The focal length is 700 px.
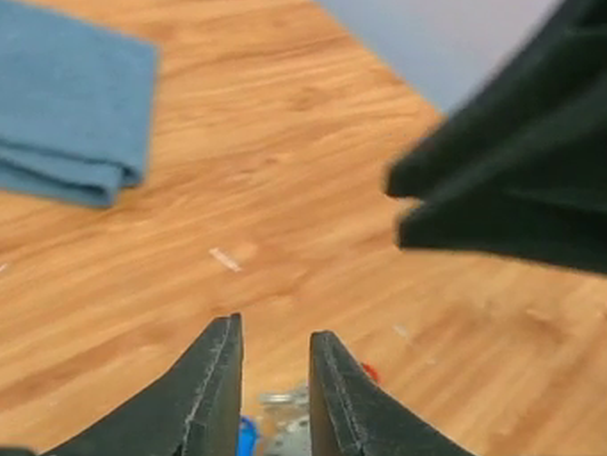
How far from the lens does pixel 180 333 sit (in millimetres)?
453

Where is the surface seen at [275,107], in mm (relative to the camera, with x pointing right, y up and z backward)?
(-28, 116, -679)

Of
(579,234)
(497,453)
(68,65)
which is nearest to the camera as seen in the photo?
(579,234)

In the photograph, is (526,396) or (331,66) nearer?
(526,396)

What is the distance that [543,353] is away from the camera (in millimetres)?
575

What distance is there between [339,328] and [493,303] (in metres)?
0.161

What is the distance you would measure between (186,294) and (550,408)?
29.1 centimetres

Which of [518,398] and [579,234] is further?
[518,398]

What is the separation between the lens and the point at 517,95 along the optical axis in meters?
0.230

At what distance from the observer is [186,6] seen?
749 mm

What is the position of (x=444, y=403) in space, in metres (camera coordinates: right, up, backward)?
(0.100, -0.126, -0.496)

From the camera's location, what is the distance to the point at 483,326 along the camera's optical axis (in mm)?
569

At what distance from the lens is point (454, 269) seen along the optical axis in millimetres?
608

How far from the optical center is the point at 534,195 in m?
0.215

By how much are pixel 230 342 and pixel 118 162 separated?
402 mm

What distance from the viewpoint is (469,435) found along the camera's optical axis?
0.485 m

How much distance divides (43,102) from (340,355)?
0.475 meters

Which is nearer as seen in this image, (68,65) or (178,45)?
(68,65)

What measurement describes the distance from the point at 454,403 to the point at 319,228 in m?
0.176

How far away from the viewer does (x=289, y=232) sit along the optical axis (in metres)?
0.560

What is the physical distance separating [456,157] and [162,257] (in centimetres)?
29.8

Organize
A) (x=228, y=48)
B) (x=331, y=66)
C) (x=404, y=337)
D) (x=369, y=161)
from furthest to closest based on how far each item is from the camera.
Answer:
(x=331, y=66), (x=228, y=48), (x=369, y=161), (x=404, y=337)

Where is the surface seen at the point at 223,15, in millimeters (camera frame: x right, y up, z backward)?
(-88, 232, -766)
